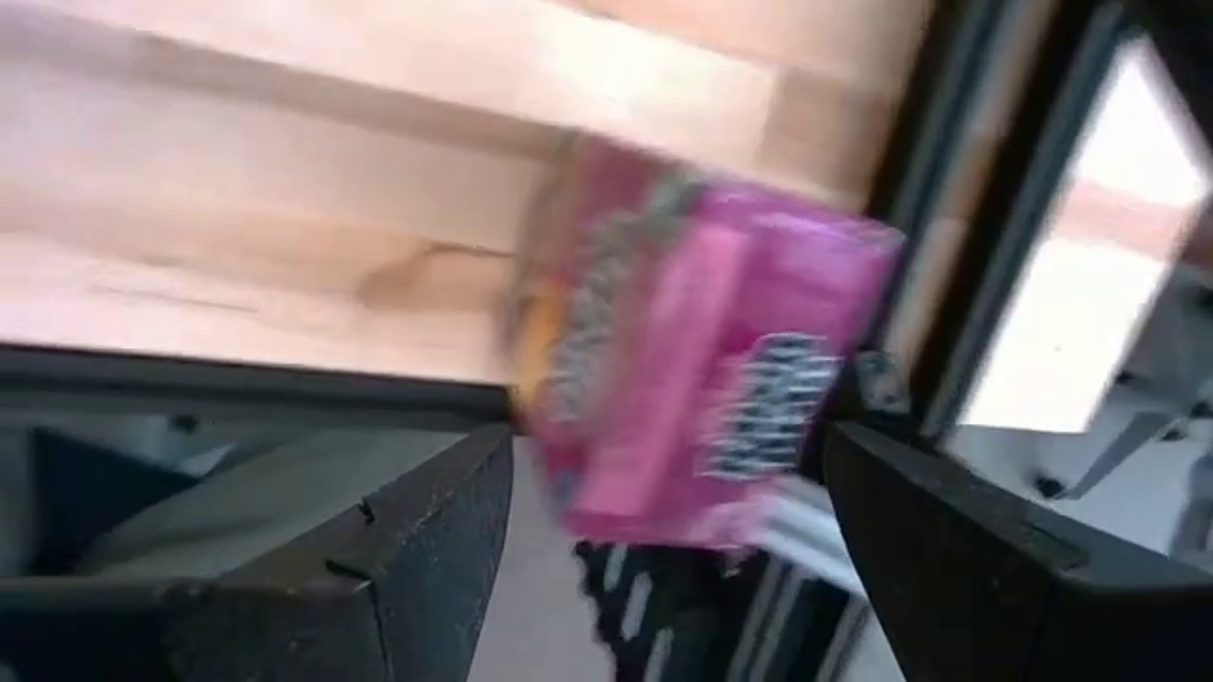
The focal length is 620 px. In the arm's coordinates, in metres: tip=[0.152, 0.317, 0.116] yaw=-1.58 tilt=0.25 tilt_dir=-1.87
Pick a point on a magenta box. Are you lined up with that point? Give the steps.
Magenta box: at (692, 349)
Spot straight below the gripper: (672, 445)
Gap right in the image ≈ 0.003 m
Gap up in the image ≈ 0.018 m
Image right, in the arm's axes = (cos(yaw), sin(yaw)) = (cos(-1.58), sin(-1.58)) = (-0.009, -1.000)
Image up, in the arm's axes = (-sin(yaw), cos(yaw)) = (1.000, -0.009)
Move = gap right * image right + gap up * image up = 0.003 * (-0.009, -1.000) + 0.018 * (1.000, -0.009) = (0.018, -0.003) m
Target = tip + move = (0.152, 0.317) + (0.018, -0.003) = (0.170, 0.314) m
Length of the move = sqrt(0.018^2 + (-0.003)^2) = 0.018 m
Lined up (within 0.02 m)? 0.018 < 0.02, so yes
